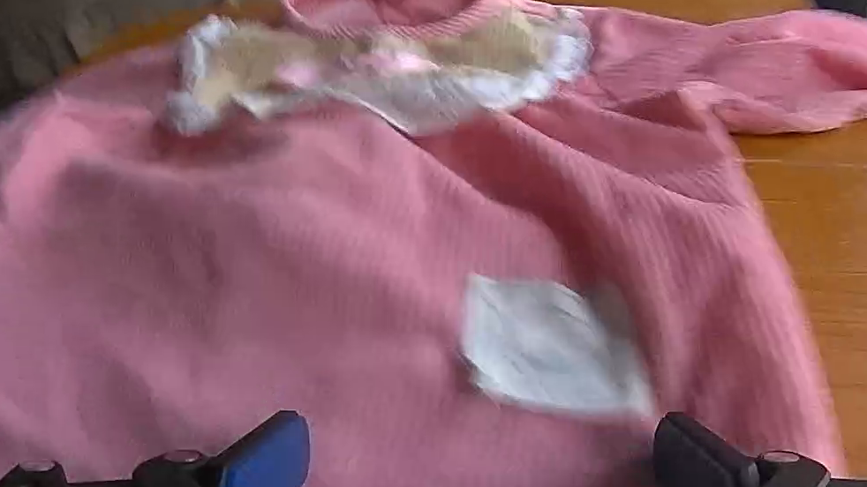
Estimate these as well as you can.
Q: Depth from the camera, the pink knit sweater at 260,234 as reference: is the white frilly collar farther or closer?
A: farther
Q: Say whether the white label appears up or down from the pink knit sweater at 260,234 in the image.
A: down
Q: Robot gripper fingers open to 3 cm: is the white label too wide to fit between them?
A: yes
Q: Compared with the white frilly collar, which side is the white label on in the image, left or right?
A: right
